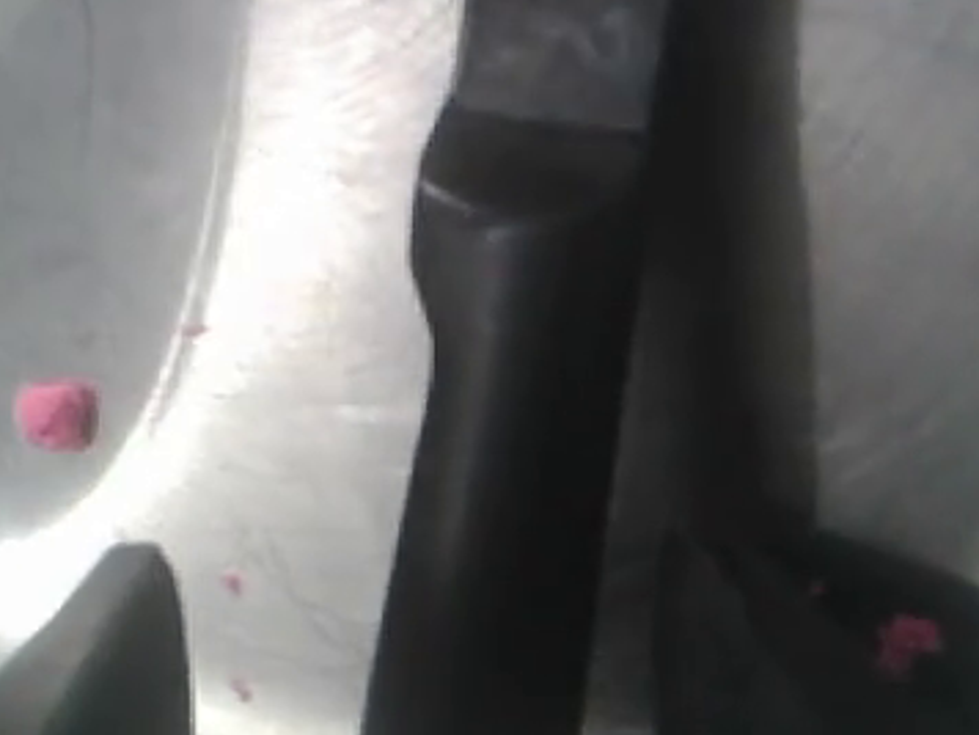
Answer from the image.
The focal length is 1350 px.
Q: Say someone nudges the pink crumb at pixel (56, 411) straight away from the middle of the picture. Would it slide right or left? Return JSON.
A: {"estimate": "left"}
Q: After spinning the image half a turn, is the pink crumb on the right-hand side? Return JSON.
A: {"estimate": "yes"}
